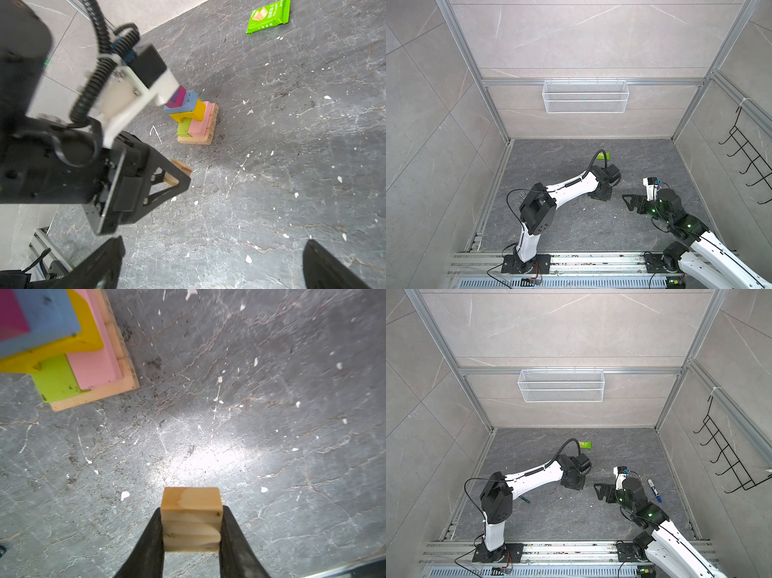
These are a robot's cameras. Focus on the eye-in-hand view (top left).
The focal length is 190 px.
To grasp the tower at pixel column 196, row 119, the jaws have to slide left.
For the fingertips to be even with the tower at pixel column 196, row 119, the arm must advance 25 centimetres.
